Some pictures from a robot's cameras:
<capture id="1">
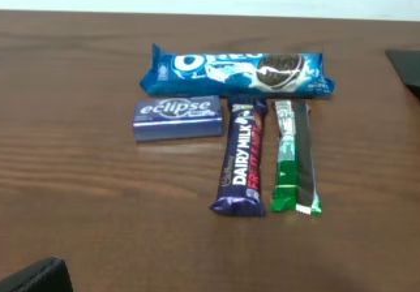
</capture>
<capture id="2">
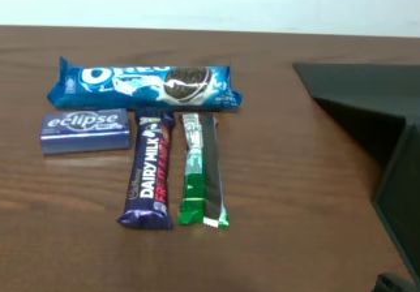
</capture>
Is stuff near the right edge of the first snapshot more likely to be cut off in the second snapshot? no
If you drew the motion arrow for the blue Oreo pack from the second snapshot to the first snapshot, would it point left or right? right
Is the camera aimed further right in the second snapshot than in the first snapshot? yes
